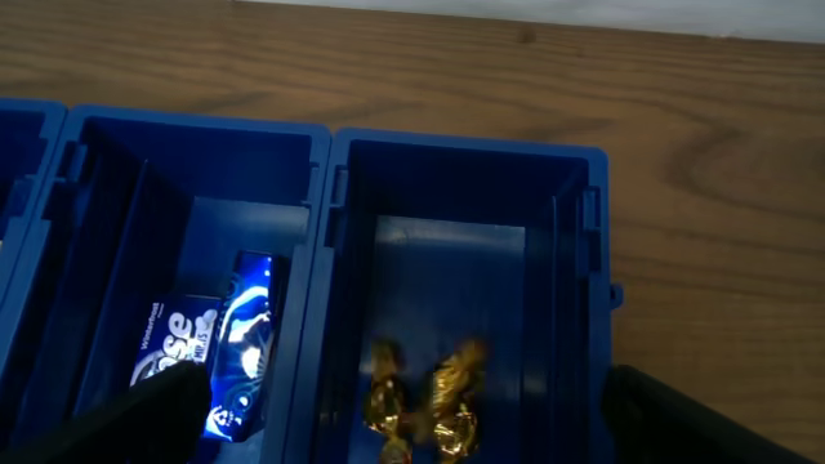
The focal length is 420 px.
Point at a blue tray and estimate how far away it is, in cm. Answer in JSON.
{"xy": [462, 255], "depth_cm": 22.1}
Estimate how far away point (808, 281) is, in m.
0.223
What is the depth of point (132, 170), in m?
0.178
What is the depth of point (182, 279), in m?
0.217
